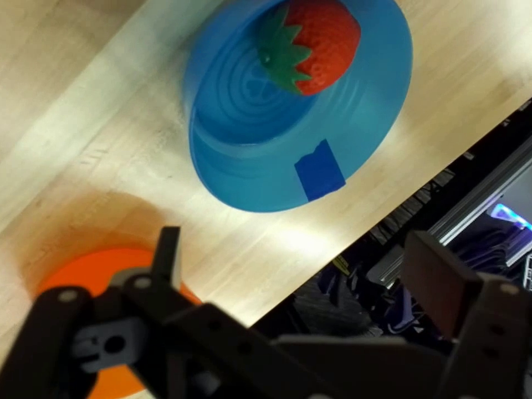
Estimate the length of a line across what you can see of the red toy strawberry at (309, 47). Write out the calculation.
Physical span ≈ 4.6 cm
Edges: (259, 47), (356, 47)
Span in pixels = 356 - 259 = 97 px
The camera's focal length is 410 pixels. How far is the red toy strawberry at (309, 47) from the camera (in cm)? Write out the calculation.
Depth = focal length × physical span / span in pixels = 410 × 4.6 / 97 = 19.4 cm
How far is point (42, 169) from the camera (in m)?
0.214
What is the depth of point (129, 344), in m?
0.113
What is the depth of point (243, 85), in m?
0.228
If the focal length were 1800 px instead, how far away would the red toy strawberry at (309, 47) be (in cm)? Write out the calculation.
Depth = focal length × physical span / span in pixels = 1800 × 4.6 / 97 = 85.4 cm
